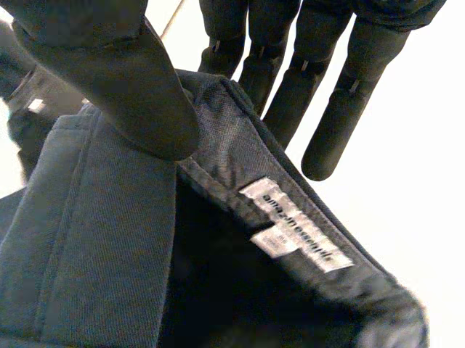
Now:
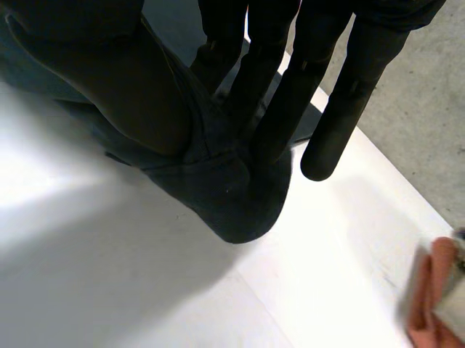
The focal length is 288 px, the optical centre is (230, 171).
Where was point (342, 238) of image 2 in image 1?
out of view
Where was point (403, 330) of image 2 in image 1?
out of view
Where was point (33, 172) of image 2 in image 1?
out of view
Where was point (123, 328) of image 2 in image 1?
out of view
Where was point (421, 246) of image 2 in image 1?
out of view
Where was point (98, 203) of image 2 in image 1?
out of view
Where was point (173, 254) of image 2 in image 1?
out of view
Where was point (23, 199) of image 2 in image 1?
out of view
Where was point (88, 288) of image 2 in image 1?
out of view
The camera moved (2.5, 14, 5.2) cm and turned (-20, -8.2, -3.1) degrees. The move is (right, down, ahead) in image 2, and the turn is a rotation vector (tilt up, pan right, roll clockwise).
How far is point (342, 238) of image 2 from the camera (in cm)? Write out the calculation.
Same point in image 1: out of view, so can't triangulate
Depth ≈ 28.2 cm
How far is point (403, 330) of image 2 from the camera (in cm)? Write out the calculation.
Same point in image 1: out of view, so can't triangulate
Depth ≈ 24.7 cm
